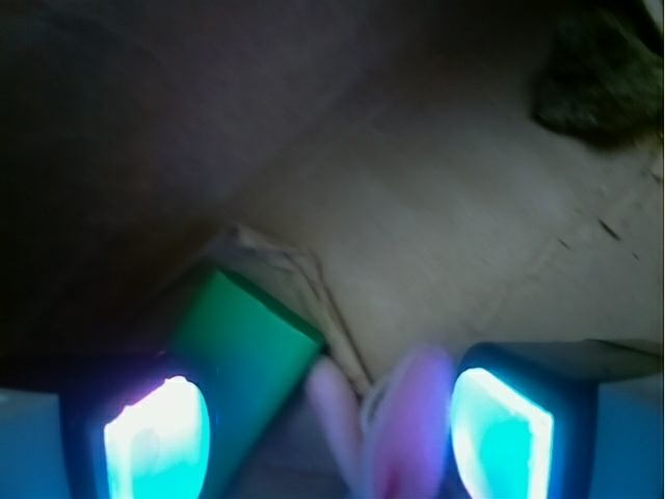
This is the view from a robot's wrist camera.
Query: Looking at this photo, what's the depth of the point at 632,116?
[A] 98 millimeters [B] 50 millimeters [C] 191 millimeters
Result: A
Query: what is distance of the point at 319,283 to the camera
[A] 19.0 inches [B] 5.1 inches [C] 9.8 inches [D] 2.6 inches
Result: B
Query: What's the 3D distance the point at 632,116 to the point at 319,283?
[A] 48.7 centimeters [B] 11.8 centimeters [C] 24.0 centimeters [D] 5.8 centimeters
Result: B
